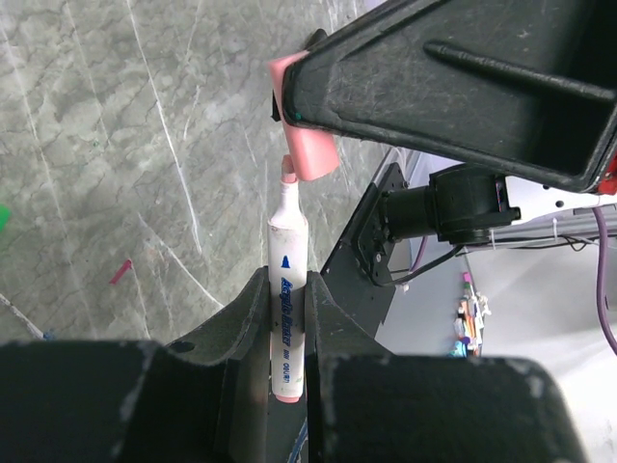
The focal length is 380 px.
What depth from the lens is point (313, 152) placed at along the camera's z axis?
97 mm

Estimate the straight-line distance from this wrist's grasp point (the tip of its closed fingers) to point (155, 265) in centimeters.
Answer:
11.1

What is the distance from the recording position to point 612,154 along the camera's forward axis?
9.3 centimetres

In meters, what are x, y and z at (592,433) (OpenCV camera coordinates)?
(0.889, 0.622, 1.166)

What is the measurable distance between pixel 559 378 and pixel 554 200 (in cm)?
96.5

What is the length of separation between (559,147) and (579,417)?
4.693 feet

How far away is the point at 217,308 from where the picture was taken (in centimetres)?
25.6

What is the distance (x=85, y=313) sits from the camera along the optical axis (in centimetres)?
18.7

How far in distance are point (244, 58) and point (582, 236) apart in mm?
668

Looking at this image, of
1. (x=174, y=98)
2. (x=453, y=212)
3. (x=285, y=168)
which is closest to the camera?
(x=285, y=168)

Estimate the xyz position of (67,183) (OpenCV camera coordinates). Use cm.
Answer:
(-12.0, -2.5, 18.8)

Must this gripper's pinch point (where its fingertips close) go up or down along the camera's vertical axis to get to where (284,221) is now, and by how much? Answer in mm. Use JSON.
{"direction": "up", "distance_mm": 21}

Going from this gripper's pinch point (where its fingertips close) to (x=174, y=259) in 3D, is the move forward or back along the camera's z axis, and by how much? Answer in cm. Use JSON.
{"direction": "forward", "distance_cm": 8.4}

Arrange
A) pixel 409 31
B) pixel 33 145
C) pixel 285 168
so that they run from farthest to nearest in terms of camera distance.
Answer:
pixel 33 145 → pixel 285 168 → pixel 409 31

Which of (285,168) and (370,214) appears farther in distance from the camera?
(370,214)

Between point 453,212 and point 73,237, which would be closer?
point 73,237

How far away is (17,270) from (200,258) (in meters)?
0.10

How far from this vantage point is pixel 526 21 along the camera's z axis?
0.09 metres

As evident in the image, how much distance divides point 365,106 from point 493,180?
356mm

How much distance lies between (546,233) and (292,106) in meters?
0.76

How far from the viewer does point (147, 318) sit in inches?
8.40

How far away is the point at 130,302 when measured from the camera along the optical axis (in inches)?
8.14

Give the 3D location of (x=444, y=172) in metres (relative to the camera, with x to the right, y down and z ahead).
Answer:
(0.156, -0.070, 0.426)

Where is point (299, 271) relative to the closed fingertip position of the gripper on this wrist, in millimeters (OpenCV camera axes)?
(3, -5, -26)

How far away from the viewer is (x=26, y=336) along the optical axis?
16.6cm

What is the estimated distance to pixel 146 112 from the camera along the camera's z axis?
0.23 m

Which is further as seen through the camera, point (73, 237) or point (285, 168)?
point (73, 237)
